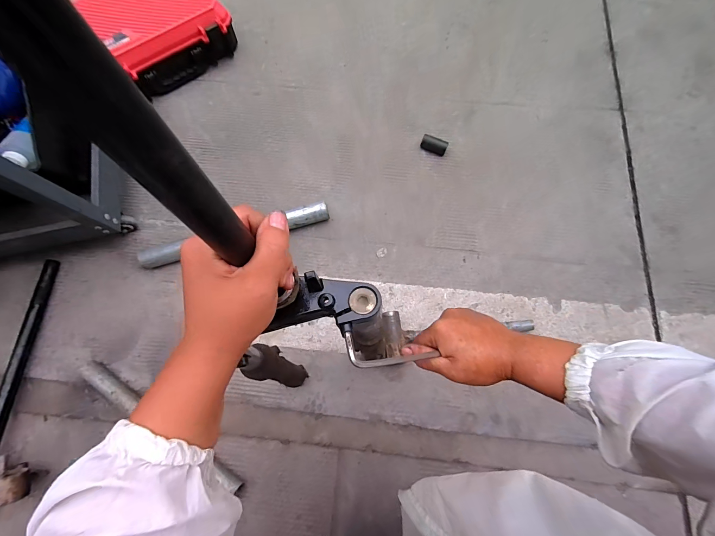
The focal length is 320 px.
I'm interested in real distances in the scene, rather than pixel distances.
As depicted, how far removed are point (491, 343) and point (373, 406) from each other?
0.35 metres

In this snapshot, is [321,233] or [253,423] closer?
[253,423]

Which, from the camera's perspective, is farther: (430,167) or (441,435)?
(430,167)

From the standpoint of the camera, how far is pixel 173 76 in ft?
2.53

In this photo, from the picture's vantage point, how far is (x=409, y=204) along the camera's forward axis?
70.8 cm

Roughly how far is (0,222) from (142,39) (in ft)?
1.57

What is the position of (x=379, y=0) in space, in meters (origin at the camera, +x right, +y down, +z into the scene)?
(0.059, -0.714, 0.849)

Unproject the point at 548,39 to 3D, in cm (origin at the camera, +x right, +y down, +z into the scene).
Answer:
(48.9, -58.6, 81.6)

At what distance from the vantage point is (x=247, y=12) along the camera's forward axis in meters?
0.87

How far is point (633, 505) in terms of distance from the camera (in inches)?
21.60

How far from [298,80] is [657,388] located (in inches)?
34.15

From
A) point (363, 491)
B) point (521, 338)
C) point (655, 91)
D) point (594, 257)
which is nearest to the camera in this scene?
point (521, 338)

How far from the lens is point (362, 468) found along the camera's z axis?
0.57 m

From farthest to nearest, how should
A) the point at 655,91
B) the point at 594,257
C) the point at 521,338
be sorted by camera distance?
the point at 655,91 → the point at 594,257 → the point at 521,338

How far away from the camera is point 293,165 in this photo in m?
0.73

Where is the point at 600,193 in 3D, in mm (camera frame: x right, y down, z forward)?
(537, -165, 704)

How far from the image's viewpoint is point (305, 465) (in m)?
0.58

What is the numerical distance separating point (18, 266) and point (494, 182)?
1027 millimetres

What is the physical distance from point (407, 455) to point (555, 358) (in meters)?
0.39

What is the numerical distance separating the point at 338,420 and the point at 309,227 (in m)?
0.40

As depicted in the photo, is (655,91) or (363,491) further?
(655,91)

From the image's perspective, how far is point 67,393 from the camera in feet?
2.01

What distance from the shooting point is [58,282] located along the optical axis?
0.67 m
